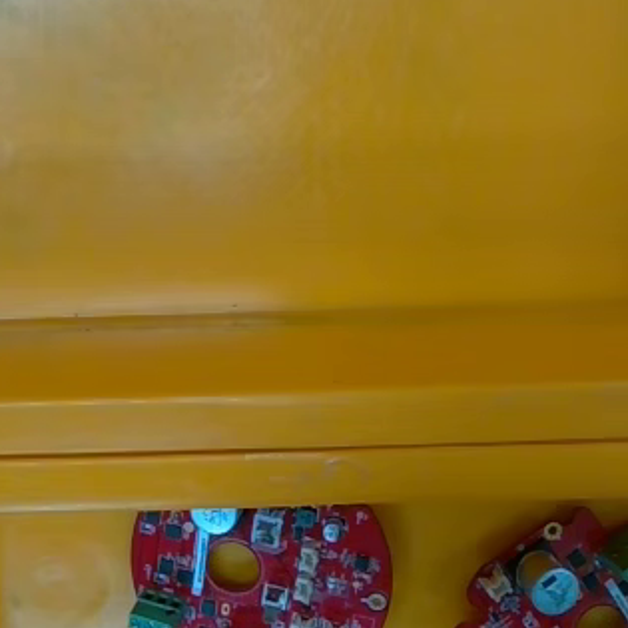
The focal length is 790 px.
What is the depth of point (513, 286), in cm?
25.1
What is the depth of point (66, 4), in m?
0.234
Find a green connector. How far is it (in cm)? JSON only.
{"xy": [148, 615], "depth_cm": 26.4}
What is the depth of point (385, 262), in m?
0.250
